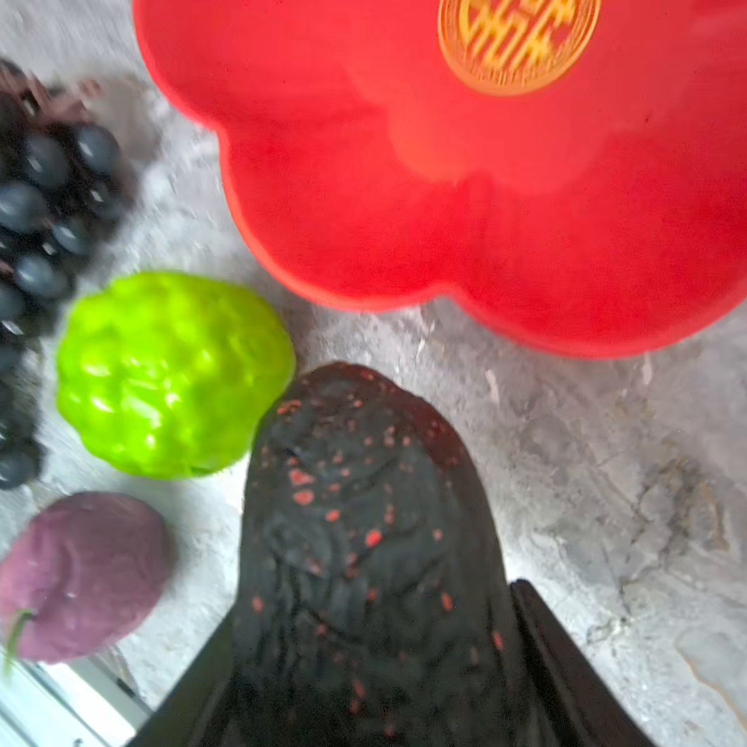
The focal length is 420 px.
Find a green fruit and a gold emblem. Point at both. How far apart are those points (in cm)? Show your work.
Green fruit: at (175, 353), depth ≈ 12.1 cm
Gold emblem: at (512, 45), depth ≈ 16.1 cm
Gap in the image plane ≈ 15.7 cm
Depth gap = 16.1 - 12.1 = 4.0 cm
Distance = √(gap in the image plane² + depth gap²) = √(15.7² + 4.0²) = 16.2 cm
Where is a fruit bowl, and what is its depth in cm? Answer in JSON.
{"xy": [574, 164], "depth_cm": 15.6}
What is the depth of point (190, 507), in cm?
19.2
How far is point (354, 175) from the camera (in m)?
0.158
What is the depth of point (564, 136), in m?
0.157
